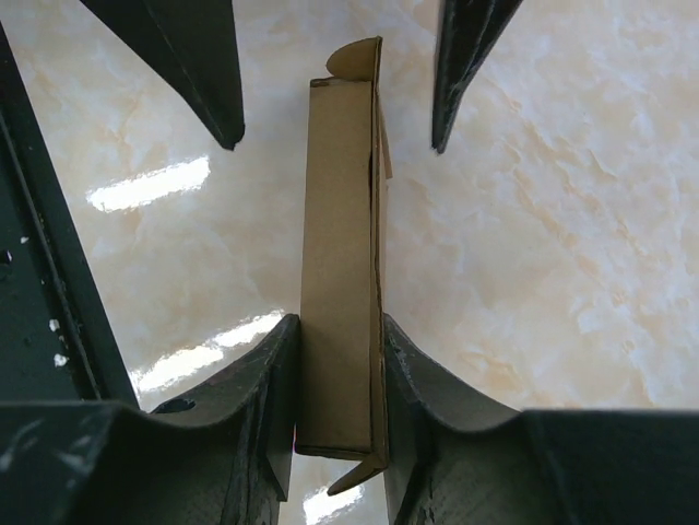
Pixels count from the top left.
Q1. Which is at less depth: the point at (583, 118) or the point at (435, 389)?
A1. the point at (435, 389)

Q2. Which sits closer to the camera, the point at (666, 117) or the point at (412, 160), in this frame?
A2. the point at (412, 160)

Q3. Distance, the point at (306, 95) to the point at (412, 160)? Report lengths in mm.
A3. 73 mm

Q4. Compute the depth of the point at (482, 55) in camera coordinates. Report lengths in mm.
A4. 116 mm

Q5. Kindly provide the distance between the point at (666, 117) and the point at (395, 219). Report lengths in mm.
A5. 220 mm

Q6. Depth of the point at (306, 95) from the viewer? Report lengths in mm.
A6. 250 mm

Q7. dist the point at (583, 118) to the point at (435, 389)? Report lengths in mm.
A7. 275 mm

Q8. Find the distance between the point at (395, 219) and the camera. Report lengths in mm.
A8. 245 mm

